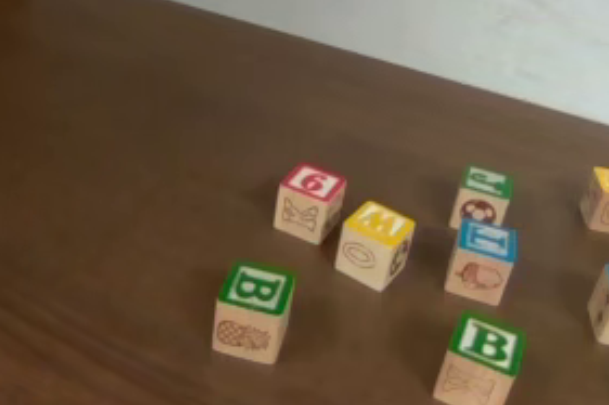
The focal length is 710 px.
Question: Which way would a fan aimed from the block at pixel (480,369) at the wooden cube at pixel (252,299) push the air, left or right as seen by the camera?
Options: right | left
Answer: left

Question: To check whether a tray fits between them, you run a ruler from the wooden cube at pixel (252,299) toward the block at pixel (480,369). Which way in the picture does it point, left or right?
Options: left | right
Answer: right

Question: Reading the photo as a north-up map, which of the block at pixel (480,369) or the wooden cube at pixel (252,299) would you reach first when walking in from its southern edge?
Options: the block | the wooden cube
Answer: the block

